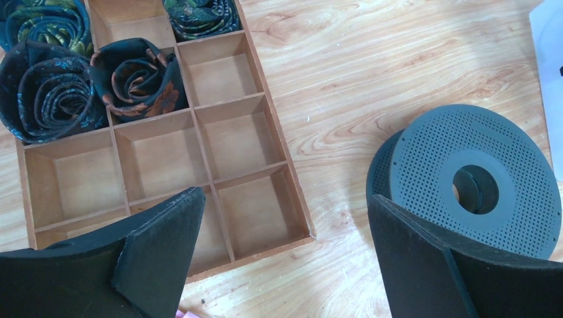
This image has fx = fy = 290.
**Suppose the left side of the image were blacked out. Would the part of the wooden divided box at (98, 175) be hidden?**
yes

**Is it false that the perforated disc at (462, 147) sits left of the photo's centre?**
yes

